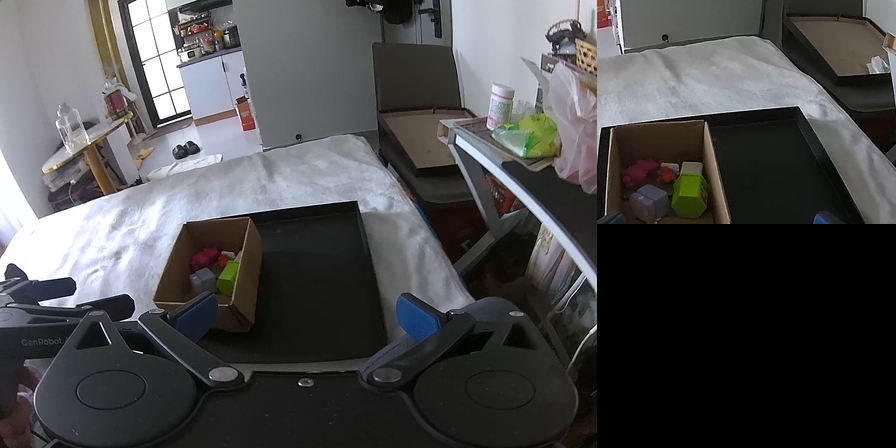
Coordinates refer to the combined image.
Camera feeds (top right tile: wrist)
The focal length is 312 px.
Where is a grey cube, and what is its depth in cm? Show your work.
Location: (651, 202)
Edge pixels: (637, 189), (662, 218)
Apparent span = sqrt((662 - 637)^2 + (218 - 189)^2) = 38 px
Physical span ≈ 5.7 cm
Distance from the camera = focal length * physical span / apparent span = 312 * 5.7 / 38 = 46.8 cm
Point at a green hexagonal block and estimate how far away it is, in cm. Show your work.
Location: (689, 197)
Edge pixels: (687, 217), (692, 174)
Apparent span = sqrt((692 - 687)^2 + (217 - 174)^2) = 43 px
Physical span ≈ 6.5 cm
Distance from the camera = focal length * physical span / apparent span = 312 * 6.5 / 43 = 47.2 cm
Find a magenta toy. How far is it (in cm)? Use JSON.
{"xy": [638, 173], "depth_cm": 48.9}
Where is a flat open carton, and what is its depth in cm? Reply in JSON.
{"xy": [841, 42], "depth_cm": 99.6}
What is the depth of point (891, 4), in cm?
100.5
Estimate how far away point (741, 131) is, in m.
0.641
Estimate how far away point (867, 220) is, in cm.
47.7
